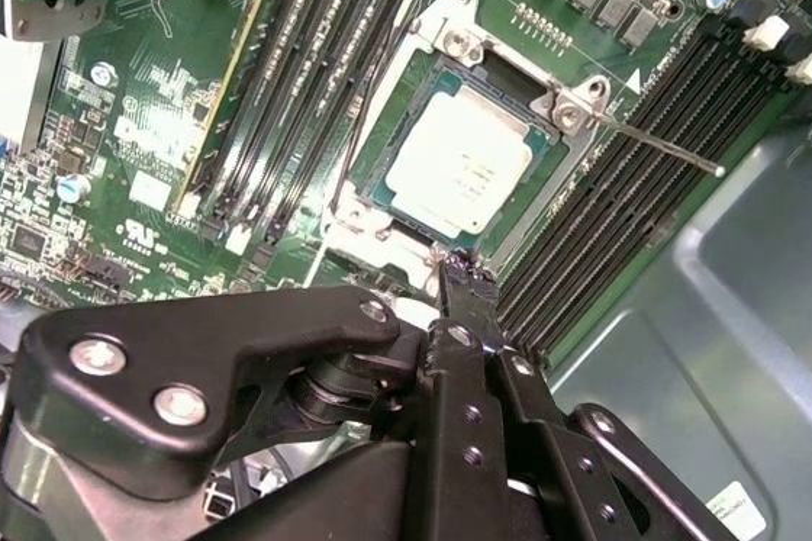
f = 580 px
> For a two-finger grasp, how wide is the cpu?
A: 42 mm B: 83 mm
A
